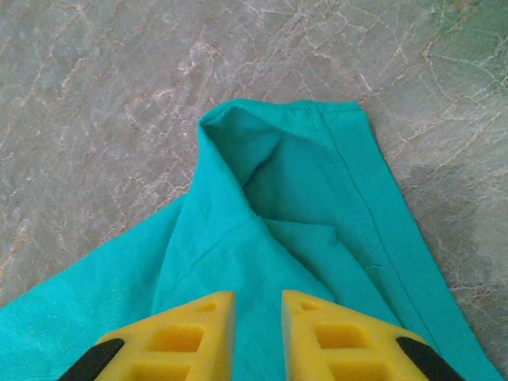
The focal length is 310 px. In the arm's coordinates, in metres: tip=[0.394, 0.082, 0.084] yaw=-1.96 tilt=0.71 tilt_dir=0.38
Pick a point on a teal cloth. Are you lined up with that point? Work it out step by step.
Teal cloth: pixel (294, 204)
Spot straight below the gripper: (323, 266)
Error right in the image ≈ -0.016 m
Error up in the image ≈ 0.029 m
Image right, in the arm's axes = (cos(yaw), sin(yaw)) = (cos(-1.96), sin(-1.96)) = (-0.379, -0.925)
Image up, in the arm's axes = (-sin(yaw), cos(yaw)) = (0.925, -0.379)
Move = error right × image right + error up × image up = -0.016 × (-0.379, -0.925) + 0.029 × (0.925, -0.379) = (0.033, 0.004) m
New position = tip + move = (0.394, 0.082) + (0.033, 0.004) = (0.427, 0.086) m
Distance to move = √(0.033² + 0.004²) = 0.033 m
Lined up (within 0.02 m)? 0.033 ≥ 0.02, so no
